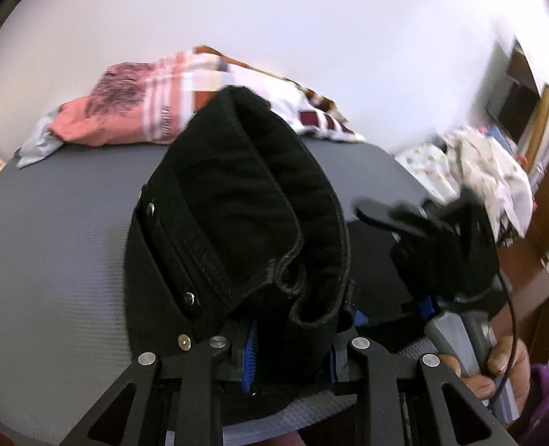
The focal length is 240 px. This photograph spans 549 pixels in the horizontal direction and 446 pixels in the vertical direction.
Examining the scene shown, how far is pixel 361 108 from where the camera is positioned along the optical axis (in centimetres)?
72.5

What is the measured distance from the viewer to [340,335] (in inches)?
3.32

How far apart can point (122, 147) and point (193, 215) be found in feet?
1.415

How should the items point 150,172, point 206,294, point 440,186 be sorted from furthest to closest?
point 440,186 > point 150,172 > point 206,294

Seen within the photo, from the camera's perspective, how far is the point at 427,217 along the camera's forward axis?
0.114 meters

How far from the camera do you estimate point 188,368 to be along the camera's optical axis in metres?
0.063

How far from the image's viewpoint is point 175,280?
126 mm

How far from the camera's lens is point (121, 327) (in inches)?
7.19

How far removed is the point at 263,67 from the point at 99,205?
1.748ft

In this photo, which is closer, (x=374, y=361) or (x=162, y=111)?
(x=374, y=361)

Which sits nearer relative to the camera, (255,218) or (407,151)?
(255,218)

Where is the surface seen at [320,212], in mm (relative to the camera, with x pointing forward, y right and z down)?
(102, 20, -5)

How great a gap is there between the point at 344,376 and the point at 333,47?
2.524 feet

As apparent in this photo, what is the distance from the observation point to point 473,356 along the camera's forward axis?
0.100 metres

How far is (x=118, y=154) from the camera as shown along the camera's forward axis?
0.393 meters

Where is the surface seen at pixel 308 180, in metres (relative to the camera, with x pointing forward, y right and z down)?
(0.107, 0.015, -0.020)

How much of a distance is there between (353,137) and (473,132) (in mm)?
662

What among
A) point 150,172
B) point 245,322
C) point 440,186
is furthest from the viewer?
point 440,186

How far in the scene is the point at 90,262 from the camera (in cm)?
22.2

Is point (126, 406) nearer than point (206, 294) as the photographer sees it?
Yes

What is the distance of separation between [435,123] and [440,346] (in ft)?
3.610

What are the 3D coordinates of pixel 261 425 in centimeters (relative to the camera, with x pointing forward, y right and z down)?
(14.8, -1.5, 17.2)
